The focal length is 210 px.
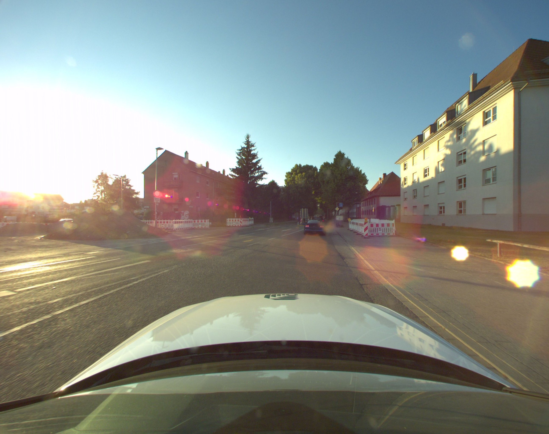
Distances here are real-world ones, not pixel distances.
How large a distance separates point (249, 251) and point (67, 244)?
40.3 ft

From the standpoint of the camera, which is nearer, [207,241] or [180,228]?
[207,241]

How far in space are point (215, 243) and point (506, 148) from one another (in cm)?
2402

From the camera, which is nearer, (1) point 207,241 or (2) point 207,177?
(1) point 207,241

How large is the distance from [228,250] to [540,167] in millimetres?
24100

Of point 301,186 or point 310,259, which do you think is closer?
point 310,259

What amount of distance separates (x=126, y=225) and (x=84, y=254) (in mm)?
10853

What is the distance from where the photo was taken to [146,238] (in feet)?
49.1

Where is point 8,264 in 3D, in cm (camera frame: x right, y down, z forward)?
(-912, 161, 693)

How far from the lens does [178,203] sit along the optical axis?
35610mm

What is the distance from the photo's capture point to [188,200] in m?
35.3

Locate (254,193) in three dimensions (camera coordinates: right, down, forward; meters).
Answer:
(-5.15, -4.64, 43.80)

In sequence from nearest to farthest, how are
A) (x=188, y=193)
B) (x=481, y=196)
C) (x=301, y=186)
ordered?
(x=481, y=196), (x=188, y=193), (x=301, y=186)

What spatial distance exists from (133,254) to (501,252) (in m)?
14.6

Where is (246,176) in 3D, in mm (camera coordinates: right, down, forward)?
(-6659, -8165, 42896)

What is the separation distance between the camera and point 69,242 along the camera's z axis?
1370 centimetres

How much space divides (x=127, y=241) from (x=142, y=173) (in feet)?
96.0

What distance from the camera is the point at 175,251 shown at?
9.17m

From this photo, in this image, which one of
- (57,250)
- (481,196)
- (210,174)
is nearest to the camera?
(57,250)

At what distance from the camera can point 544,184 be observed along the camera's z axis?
52.0 ft

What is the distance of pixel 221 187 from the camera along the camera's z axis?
4710 cm

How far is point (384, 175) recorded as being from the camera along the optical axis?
64.3 metres

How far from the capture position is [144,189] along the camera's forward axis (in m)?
37.1
